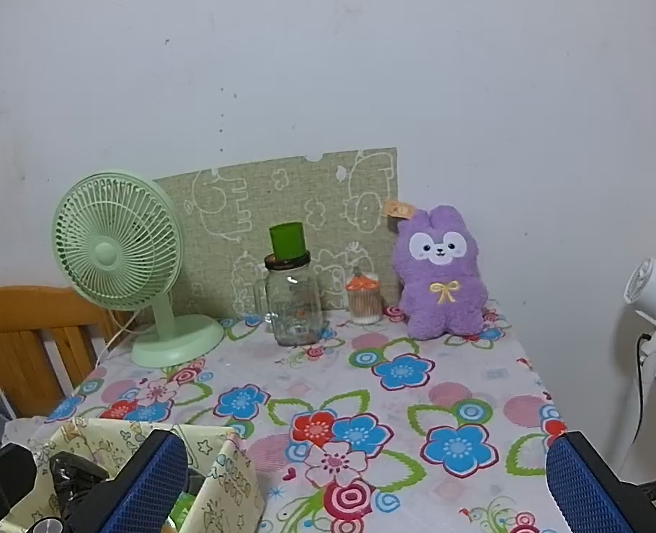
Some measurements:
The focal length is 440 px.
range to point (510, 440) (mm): 416
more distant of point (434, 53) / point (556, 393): point (556, 393)
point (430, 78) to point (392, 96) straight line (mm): 72
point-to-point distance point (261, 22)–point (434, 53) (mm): 300
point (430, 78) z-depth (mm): 693
